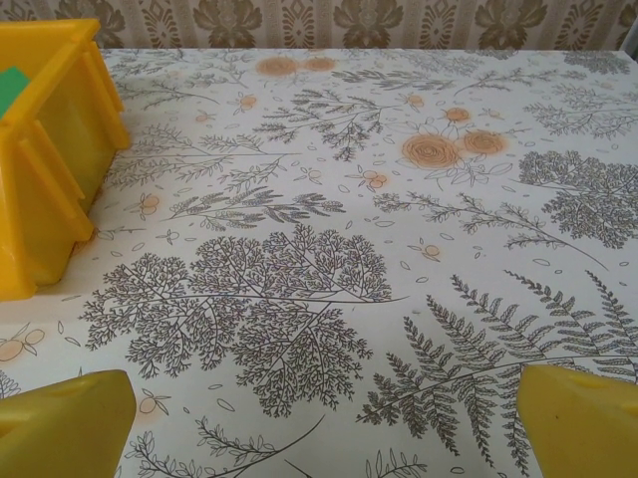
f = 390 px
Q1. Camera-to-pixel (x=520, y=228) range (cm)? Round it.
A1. 23

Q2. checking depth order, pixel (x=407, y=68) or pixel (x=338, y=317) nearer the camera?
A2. pixel (x=338, y=317)

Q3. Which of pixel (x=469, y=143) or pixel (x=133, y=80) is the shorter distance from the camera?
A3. pixel (x=469, y=143)

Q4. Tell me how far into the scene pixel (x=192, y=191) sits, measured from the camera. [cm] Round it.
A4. 25

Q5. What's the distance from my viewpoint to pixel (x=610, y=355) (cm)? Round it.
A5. 18

